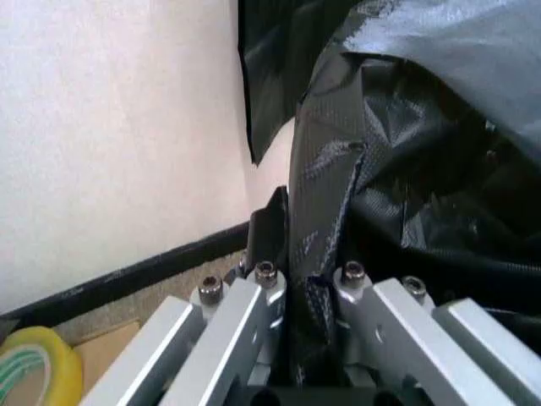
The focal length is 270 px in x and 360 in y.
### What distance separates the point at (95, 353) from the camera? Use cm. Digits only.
39.0

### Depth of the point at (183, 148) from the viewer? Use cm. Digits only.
39.0

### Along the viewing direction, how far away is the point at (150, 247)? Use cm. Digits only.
46.5

